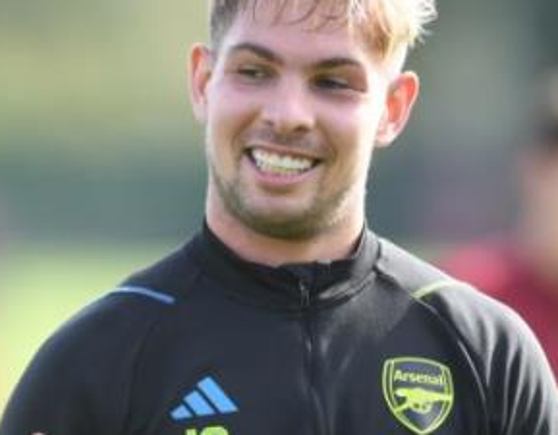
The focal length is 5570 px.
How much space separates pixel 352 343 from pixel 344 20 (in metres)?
0.48

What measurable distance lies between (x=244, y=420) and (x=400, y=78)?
0.74 meters

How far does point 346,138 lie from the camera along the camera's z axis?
26.9 ft

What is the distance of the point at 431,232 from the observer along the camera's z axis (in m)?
72.2

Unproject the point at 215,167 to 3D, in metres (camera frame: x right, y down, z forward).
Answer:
(-0.09, -0.07, 8.26)

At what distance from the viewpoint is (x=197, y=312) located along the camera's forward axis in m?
8.16

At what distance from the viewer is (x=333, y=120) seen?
26.8 ft

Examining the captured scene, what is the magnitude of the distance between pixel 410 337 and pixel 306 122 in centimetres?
40

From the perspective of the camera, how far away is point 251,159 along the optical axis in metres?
8.17

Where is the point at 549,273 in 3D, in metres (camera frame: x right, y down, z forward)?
(0.73, 0.15, 15.03)

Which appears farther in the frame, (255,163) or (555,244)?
(555,244)

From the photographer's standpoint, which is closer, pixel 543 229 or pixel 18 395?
pixel 18 395

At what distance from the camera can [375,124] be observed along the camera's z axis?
328 inches

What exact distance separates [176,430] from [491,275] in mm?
7038

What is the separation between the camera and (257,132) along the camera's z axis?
320 inches

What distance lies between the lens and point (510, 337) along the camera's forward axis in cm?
843

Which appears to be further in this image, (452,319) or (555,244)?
(555,244)

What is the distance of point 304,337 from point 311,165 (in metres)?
0.25

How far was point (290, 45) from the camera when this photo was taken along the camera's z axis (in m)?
8.15

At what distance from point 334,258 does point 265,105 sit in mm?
322

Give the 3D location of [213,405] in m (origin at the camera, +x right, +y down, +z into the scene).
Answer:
(-0.09, 0.27, 8.01)
